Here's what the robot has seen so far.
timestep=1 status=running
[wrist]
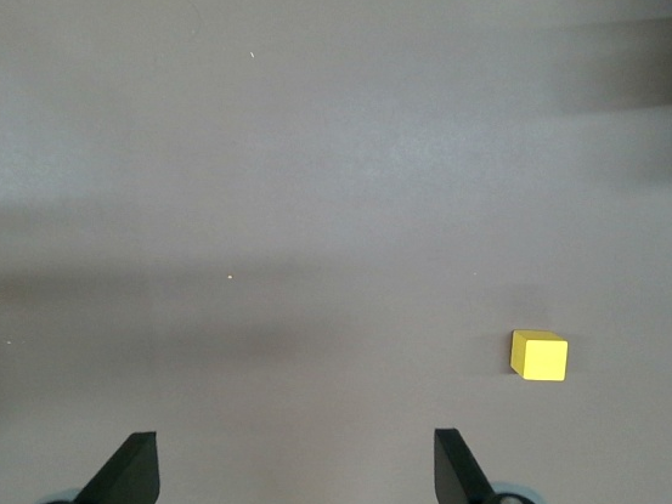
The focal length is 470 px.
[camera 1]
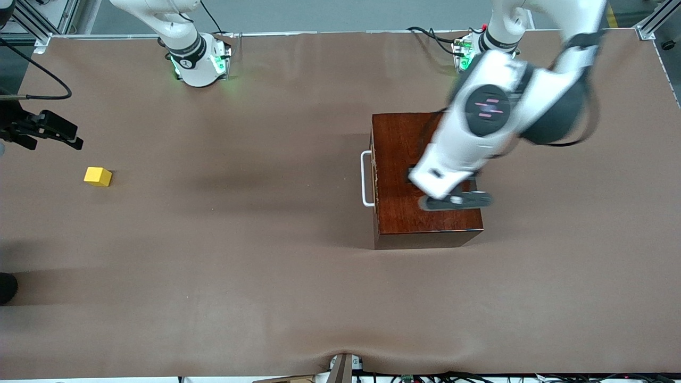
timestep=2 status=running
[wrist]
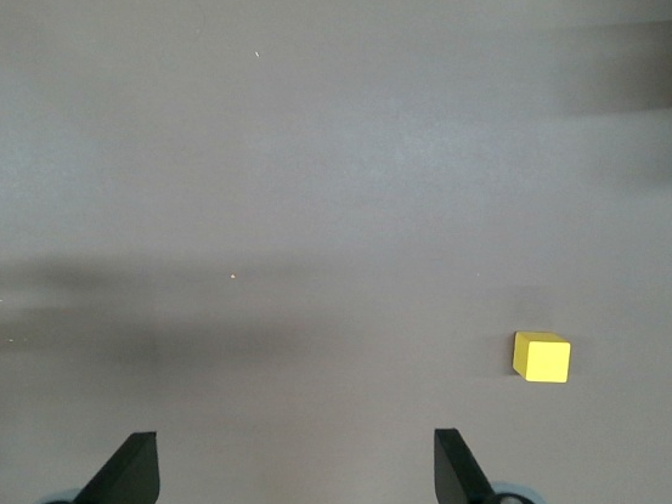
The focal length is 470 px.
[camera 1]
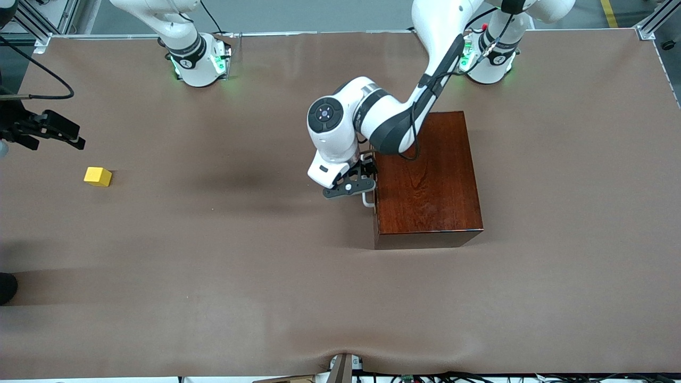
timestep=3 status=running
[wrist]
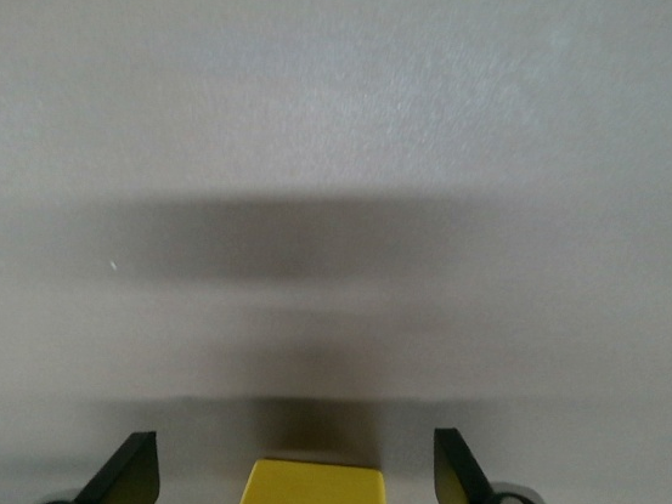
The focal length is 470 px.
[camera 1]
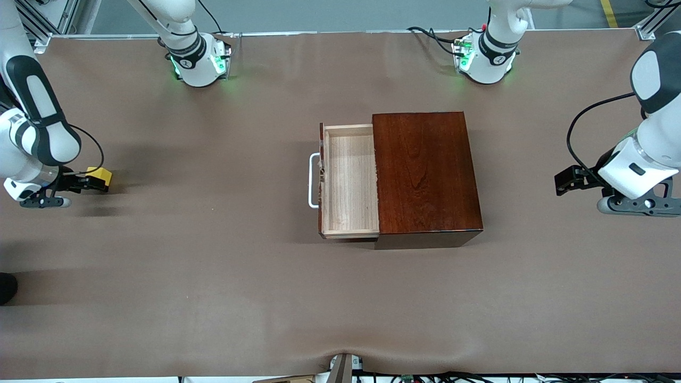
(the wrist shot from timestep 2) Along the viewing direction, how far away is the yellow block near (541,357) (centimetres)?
approx. 56.0 centimetres

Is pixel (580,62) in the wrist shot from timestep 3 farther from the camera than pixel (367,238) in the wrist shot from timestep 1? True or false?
false

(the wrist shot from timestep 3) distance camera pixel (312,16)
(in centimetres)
approx. 15.2 centimetres

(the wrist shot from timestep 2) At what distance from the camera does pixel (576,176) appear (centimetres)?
approx. 58.5 centimetres

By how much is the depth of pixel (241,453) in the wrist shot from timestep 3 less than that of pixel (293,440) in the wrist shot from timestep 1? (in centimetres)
44.8 centimetres

